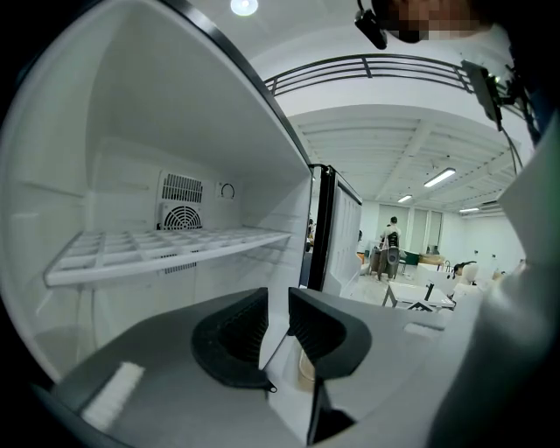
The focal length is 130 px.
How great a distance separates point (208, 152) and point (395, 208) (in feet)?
22.61

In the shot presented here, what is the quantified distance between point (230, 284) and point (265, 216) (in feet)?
0.77

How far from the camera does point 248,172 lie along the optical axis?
0.31 m

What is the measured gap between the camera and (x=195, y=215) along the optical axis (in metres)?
0.25

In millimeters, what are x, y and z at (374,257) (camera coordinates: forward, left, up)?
(3243, -2697, -974)

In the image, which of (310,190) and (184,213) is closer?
(184,213)

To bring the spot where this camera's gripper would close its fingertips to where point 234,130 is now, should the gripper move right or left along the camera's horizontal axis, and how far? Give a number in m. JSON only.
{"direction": "left", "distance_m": 0.067}

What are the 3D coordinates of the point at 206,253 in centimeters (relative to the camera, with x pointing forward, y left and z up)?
(11.2, 6.9, -2.8)

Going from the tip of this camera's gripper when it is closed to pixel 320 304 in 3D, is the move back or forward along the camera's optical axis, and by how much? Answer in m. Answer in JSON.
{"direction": "back", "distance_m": 0.035}

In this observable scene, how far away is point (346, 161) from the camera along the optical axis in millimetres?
2693

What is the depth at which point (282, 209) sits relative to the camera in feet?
1.08

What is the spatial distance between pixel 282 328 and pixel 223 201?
1.234 feet

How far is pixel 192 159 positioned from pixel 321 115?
1.74m

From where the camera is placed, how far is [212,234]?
8.16 inches

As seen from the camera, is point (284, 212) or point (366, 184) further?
point (366, 184)

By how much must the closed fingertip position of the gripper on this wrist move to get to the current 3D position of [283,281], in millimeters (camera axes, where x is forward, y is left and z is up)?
(224, -1, -100)

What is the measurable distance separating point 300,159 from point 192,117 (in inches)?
7.11

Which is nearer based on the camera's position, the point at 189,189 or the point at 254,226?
the point at 189,189

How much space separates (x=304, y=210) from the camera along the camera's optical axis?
0.31 meters

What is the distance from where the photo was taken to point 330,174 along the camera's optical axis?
0.30m

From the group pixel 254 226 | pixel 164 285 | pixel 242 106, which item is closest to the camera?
pixel 242 106

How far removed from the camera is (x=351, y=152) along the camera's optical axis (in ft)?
7.56

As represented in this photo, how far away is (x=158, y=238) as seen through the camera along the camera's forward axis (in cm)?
13.0

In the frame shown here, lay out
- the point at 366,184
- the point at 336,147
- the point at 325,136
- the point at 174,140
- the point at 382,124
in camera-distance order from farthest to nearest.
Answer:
the point at 366,184
the point at 336,147
the point at 325,136
the point at 382,124
the point at 174,140

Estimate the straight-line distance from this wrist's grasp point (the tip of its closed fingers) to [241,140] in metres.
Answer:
0.20

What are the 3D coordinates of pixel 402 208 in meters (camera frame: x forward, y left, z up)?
(4.569, -5.396, 0.664)

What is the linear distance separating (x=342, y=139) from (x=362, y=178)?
77.28 inches
